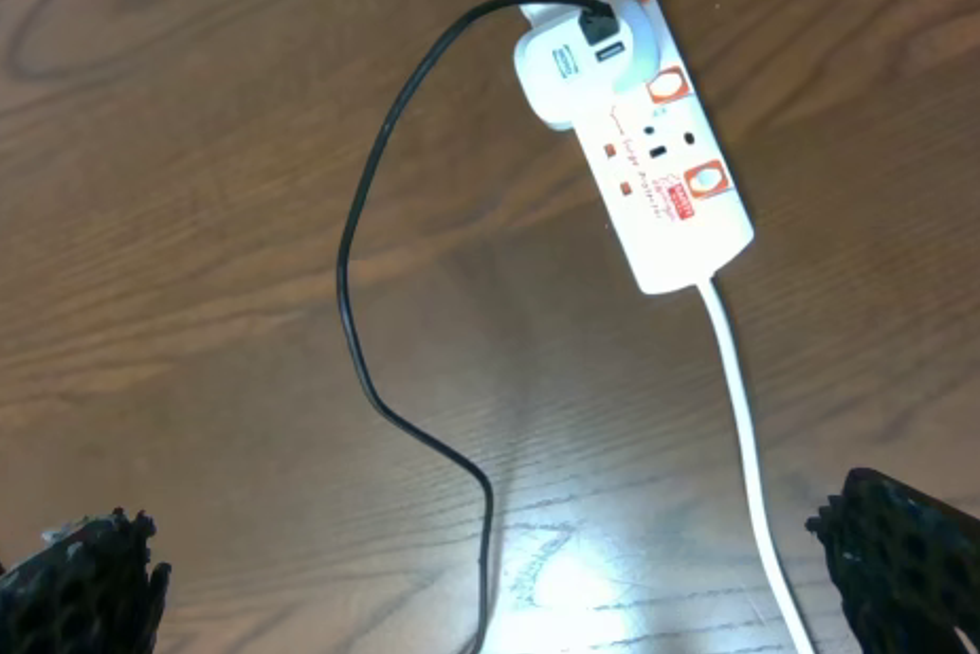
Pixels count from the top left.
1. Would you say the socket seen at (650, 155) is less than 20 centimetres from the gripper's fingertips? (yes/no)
no
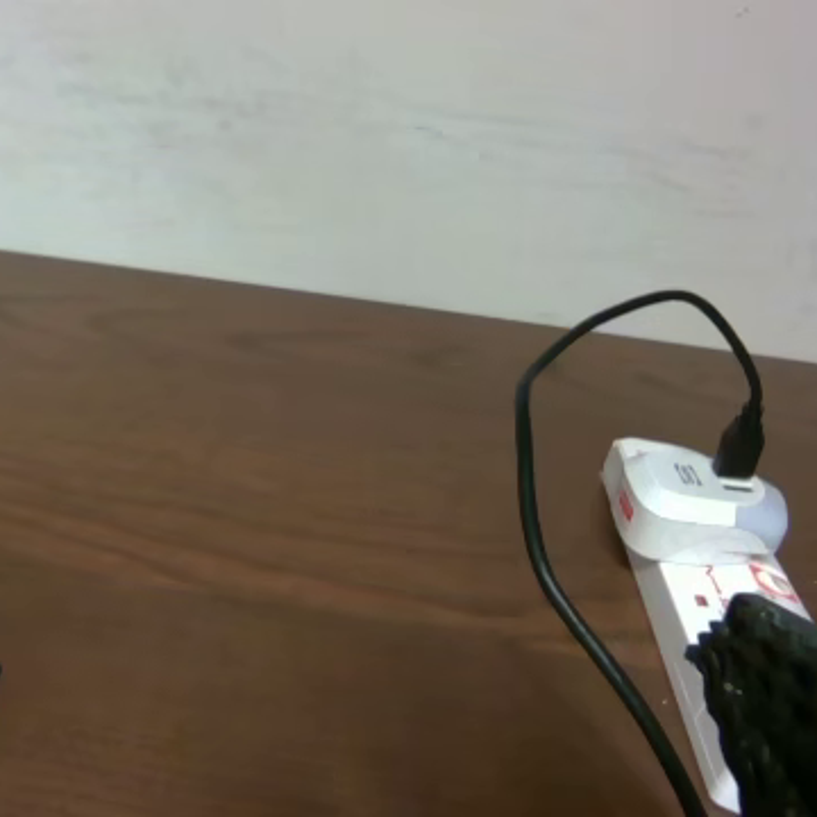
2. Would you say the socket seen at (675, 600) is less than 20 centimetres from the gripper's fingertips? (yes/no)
no
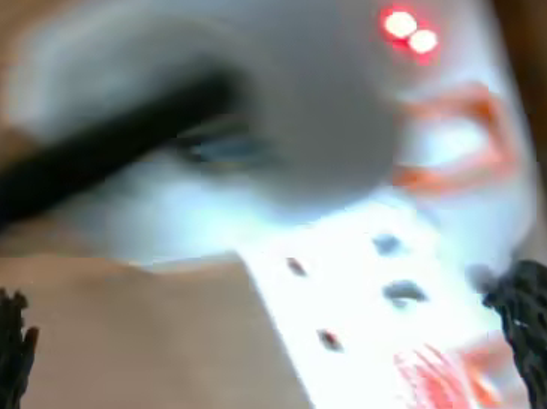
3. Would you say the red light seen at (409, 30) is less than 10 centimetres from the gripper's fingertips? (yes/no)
yes
